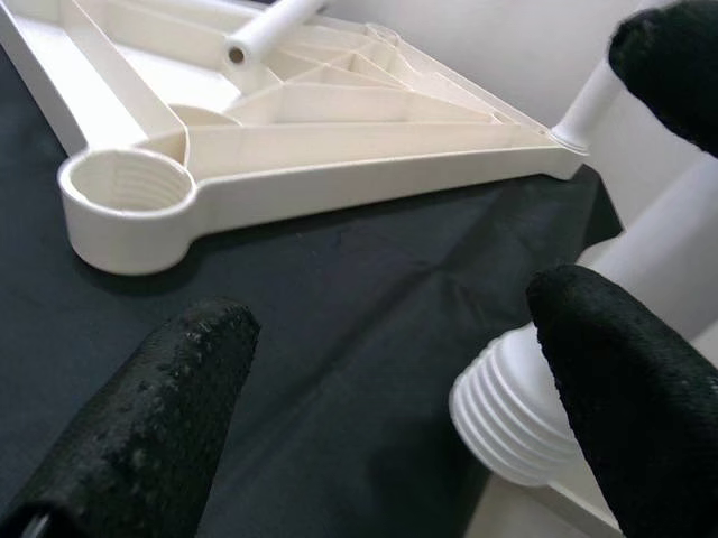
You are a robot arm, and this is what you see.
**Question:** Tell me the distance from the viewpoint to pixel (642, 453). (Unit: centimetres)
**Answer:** 6.6 centimetres.

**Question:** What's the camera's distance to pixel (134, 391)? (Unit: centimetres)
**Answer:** 6.2 centimetres.

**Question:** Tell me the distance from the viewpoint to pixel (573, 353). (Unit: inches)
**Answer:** 3.3 inches.

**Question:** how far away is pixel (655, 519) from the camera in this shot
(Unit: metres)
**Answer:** 0.064 metres.

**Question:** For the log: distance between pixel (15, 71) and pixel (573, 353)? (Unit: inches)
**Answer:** 15.7 inches.

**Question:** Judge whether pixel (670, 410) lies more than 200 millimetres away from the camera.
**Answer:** No.

